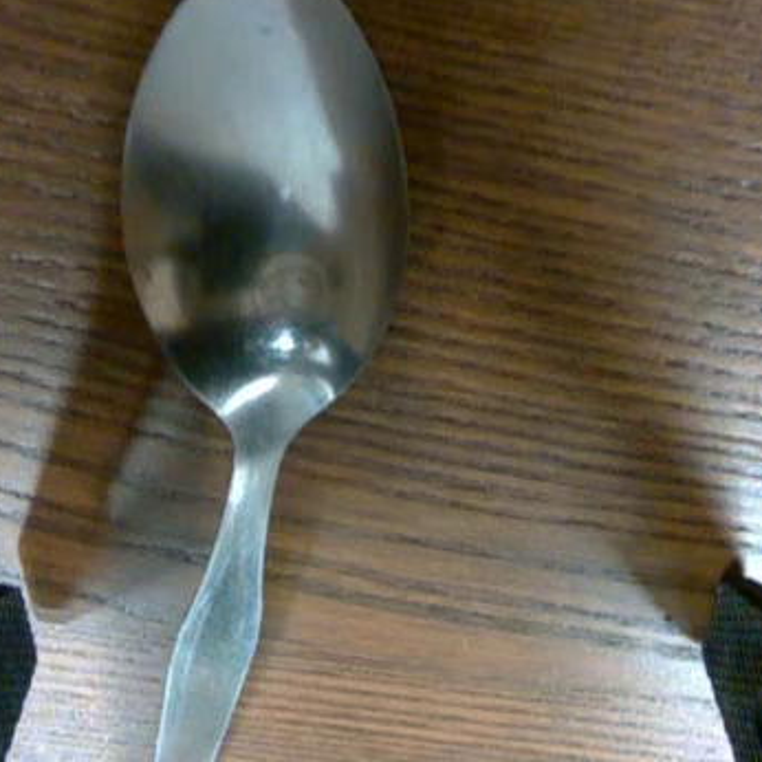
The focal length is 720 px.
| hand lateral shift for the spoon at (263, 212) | left: 0.010 m |
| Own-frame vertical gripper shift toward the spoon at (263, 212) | up |
